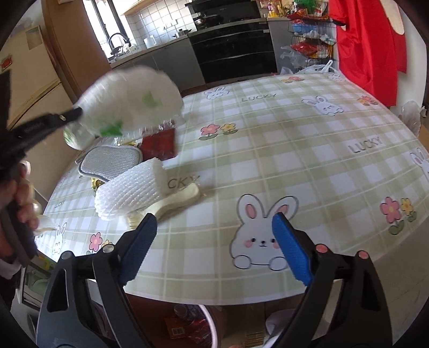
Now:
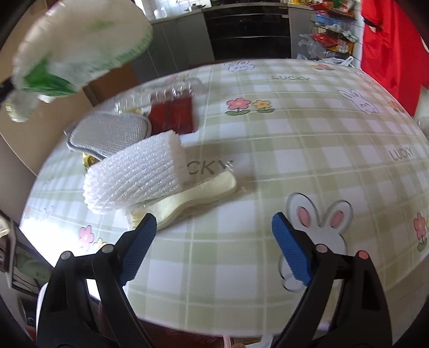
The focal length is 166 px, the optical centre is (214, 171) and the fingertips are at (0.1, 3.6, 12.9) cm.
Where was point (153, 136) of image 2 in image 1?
[142, 163]
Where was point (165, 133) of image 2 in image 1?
[150, 160]
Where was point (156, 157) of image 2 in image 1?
[144, 177]
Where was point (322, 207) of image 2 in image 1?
[267, 203]
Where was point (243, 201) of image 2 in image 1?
[204, 203]
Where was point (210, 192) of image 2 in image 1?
[180, 199]
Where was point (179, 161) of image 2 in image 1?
[160, 179]
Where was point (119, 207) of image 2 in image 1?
[120, 214]
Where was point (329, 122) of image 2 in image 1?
[285, 132]
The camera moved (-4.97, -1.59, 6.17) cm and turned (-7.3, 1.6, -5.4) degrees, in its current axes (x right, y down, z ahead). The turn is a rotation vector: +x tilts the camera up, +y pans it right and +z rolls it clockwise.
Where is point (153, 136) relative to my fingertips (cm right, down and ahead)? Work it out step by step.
In image 1: (142, 163)
Lens distortion: too large to triangulate
Estimated depth ≈ 17.5 cm
Right of the camera ≈ -6.9 cm
Down from the camera ≈ -3.9 cm
From the fingertips = (right, down, depth) − fingertips = (-6.9, -3.9, 17.5) − (0.1, 3.6, 12.9) = (-7.0, -7.5, 4.6) cm
Is that point where the fingertips would close? no
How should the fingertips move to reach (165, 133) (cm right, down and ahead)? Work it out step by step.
In image 1: (150, 160)
Lens distortion: too large to triangulate
Estimated depth ≈ 17.7 cm
Right of the camera ≈ -5.5 cm
Down from the camera ≈ -4.2 cm
From the fingertips = (right, down, depth) − fingertips = (-5.5, -4.2, 17.7) − (0.1, 3.6, 12.9) = (-5.6, -7.8, 4.8) cm
Is that point where the fingertips would close? no
